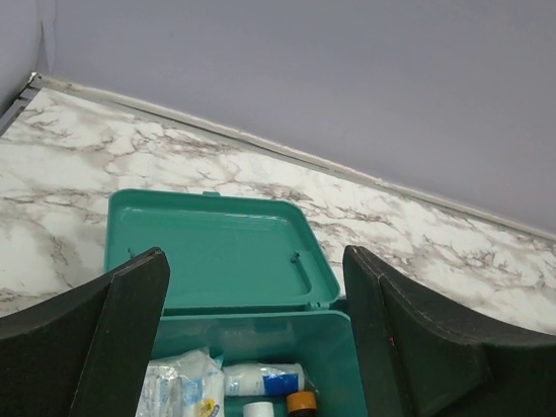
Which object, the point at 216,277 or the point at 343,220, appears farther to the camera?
the point at 343,220

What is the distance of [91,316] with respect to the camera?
86mm

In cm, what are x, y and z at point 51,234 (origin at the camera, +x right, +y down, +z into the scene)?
(-25.5, 2.9, 44.0)

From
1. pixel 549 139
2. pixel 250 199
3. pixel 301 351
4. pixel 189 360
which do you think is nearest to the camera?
pixel 189 360

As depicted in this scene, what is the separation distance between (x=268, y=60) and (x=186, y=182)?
0.709ft

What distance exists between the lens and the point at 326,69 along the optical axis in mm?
587

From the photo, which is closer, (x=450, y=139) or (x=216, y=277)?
(x=216, y=277)

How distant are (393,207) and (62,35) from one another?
0.585m

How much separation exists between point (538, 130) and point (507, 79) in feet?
0.402

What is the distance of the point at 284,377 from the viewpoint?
0.396 m

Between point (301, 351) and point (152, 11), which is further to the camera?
point (152, 11)

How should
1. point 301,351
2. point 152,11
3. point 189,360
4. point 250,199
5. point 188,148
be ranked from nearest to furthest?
point 189,360, point 301,351, point 250,199, point 152,11, point 188,148

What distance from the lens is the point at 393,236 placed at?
0.642 meters

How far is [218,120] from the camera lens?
0.662 metres

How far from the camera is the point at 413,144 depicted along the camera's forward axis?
67.8 cm

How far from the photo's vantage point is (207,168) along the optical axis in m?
0.593

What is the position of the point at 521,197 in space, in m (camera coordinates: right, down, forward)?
(0.466, -0.020, 0.758)

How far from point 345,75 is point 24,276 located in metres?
0.490

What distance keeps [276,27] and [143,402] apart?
47.8 cm

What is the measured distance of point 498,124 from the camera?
642mm

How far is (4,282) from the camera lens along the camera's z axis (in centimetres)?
39.1

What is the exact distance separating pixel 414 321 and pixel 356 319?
0.052 meters

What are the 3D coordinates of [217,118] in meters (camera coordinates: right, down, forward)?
(-0.101, -0.149, 0.659)
